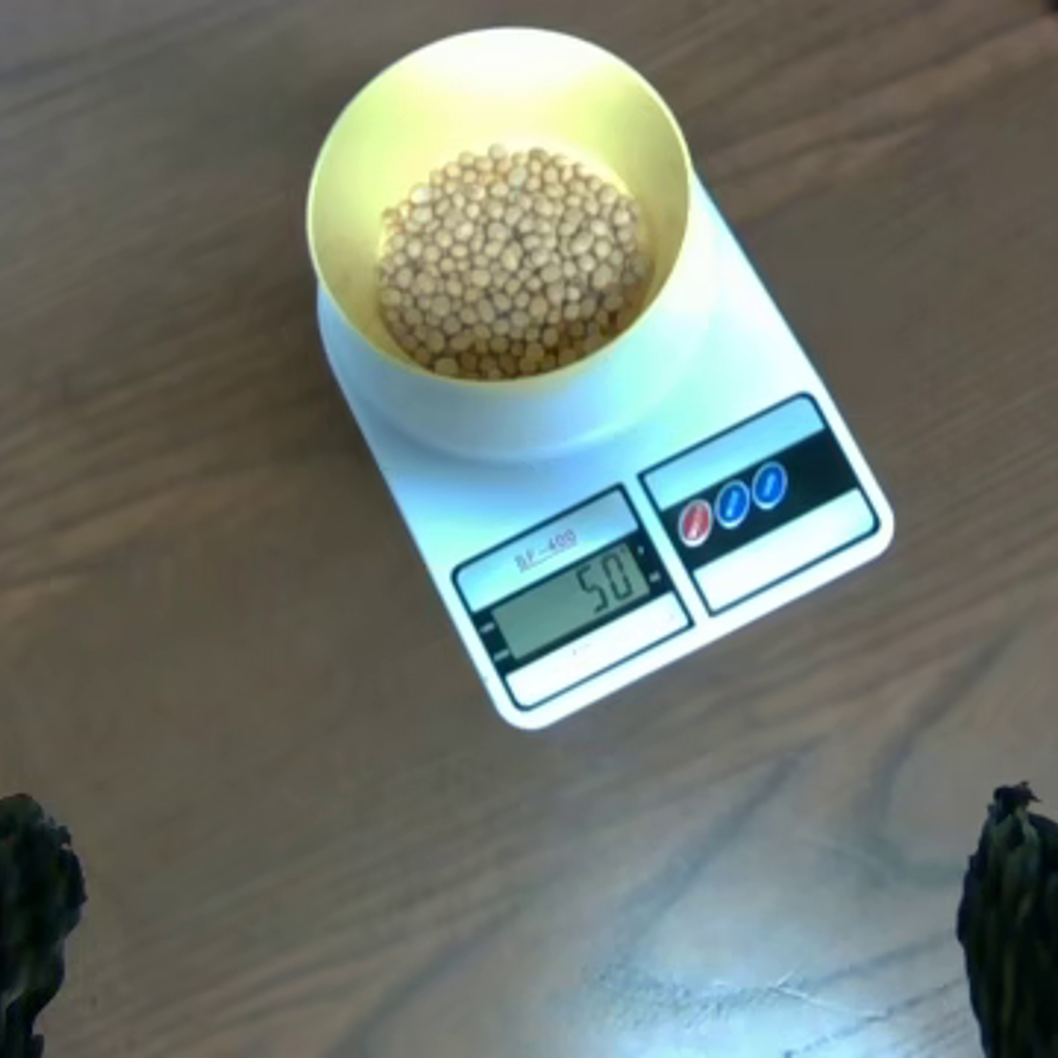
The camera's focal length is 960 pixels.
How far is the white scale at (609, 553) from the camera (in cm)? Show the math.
Real span ≈ 14.9 cm
Edges: (420, 550), (804, 359)
Span in pixels = sqrt((804 - 420)^2 + (550 - 359)^2) = 429 px
Distance = focal length * real span / span in pixels = 960 * 14.9 / 429 = 33.3 cm
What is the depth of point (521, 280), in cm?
31.3
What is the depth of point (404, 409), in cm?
31.3
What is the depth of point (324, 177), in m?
0.297
